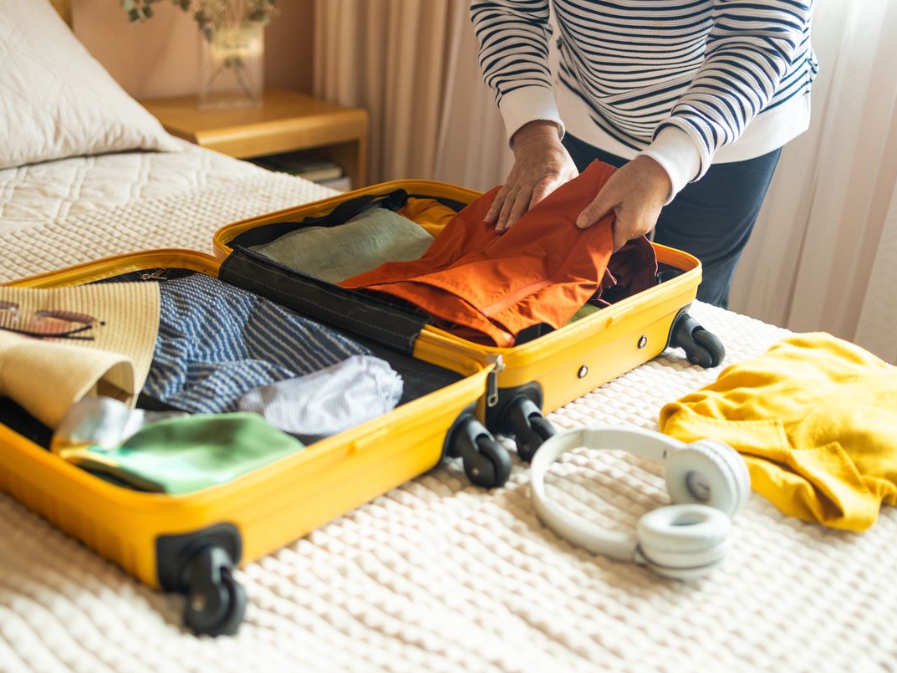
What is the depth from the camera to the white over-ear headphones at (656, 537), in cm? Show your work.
Edge pixels: (531, 459), (732, 525)
Real size parallel to the image plane: about 15.7 cm
Size in pixels = sqrt((732 - 531)^2 + (525 - 459)^2) = 212 px
Focal length: about 920 px
Depth = focal length * real size / size in pixels = 920 * 15.7 / 212 = 68.1 cm
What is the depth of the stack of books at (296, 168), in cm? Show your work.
Edge pixels: (251, 160), (351, 188)
Real size parallel to the image plane: about 27.0 cm
Size in pixels = sqrt((351 - 251)^2 + (188 - 160)^2) = 104 px
Depth = focal length * real size / size in pixels = 920 * 27.0 / 104 = 238.8 cm
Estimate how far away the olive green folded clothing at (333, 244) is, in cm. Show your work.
Edge pixels: (250, 249), (433, 237)
Real size parallel to the image plane: about 21.5 cm
Size in pixels = sqrt((433 - 250)^2 + (249 - 237)^2) = 183 px
Depth = focal length * real size / size in pixels = 920 * 21.5 / 183 = 108.1 cm
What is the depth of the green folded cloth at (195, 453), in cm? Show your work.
Edge pixels: (59, 454), (302, 445)
Real size parallel to the image plane: about 16.8 cm
Size in pixels = sqrt((302 - 59)^2 + (454 - 445)^2) = 243 px
Depth = focal length * real size / size in pixels = 920 * 16.8 / 243 = 63.6 cm
